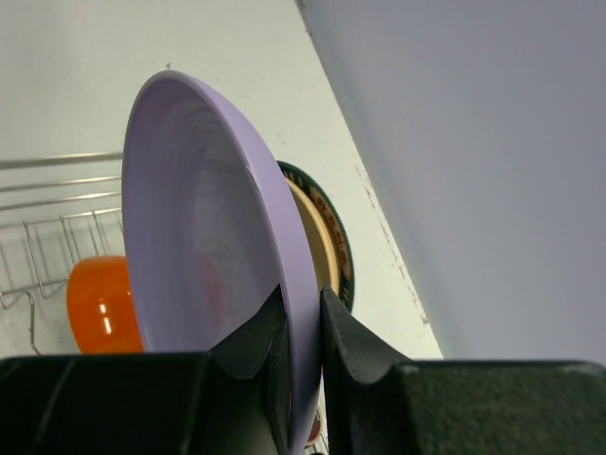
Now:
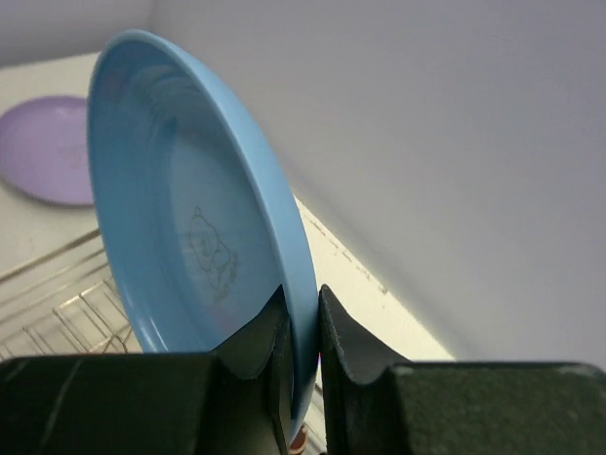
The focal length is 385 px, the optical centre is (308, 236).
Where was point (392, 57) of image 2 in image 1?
[544, 88]
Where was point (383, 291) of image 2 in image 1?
[424, 321]
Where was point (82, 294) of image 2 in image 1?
hidden
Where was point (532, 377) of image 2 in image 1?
on the gripper
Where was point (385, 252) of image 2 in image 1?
[440, 280]
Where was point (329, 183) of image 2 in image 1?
[413, 190]
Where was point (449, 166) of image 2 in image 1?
[552, 222]
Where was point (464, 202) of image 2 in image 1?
[550, 264]
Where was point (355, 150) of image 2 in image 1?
[456, 168]
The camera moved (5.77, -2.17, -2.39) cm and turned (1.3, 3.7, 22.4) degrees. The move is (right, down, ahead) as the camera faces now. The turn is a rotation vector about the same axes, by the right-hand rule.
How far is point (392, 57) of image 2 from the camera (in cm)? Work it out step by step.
In image 1: (544, 88)
Lens distortion: small
With the camera's turn undone = (544, 88) rotated by (-1.3, -3.7, -22.4) degrees = (441, 32)
Disparity in x = 441 - 392 = 49 px
Pixels from centre = 441 - 308 = 133 px
Depth = (focal length * move right - pixels from centre * move ahead) / disparity = (385 * 5.77 - 133 * (-2.39)) / 49 = (2221.45 - (-317.87)) / 49 = 2539.32 / 49 = 51.8 cm
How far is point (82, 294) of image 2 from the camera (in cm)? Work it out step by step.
In image 1: hidden, so can't triangulate
Depth ~ 45.8 cm
